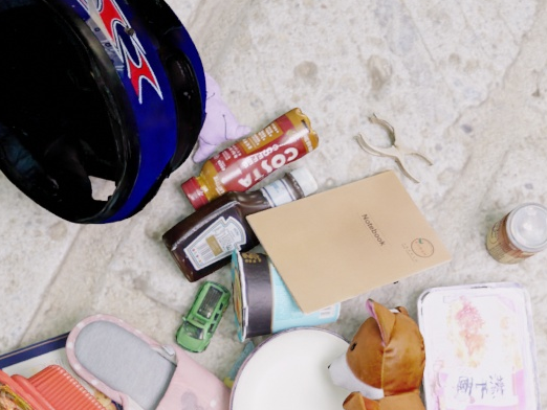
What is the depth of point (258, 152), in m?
1.15
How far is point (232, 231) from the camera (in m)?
1.14
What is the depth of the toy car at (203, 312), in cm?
117.2
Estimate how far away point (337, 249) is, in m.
1.14
